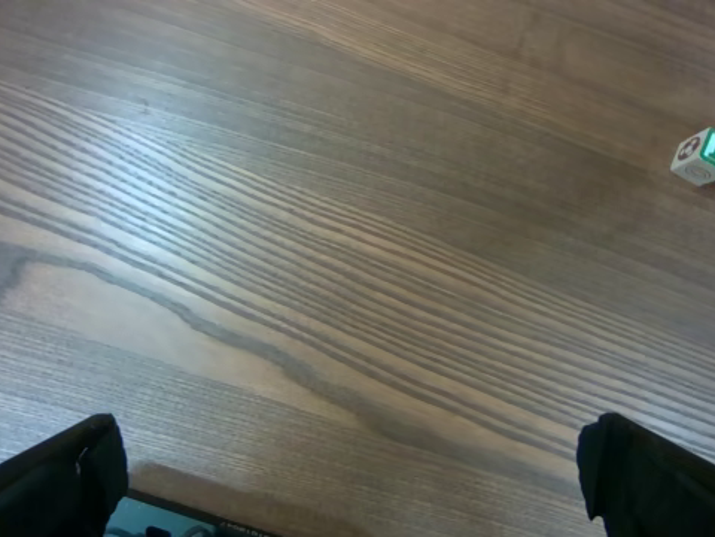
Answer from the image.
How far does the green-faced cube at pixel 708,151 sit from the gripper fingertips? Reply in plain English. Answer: The separation between the fingertips and the green-faced cube at pixel 708,151 measures 40.7 centimetres.
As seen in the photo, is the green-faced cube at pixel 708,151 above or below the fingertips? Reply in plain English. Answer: The green-faced cube at pixel 708,151 appears above the fingertips in the photo.
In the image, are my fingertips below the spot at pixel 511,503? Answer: No.
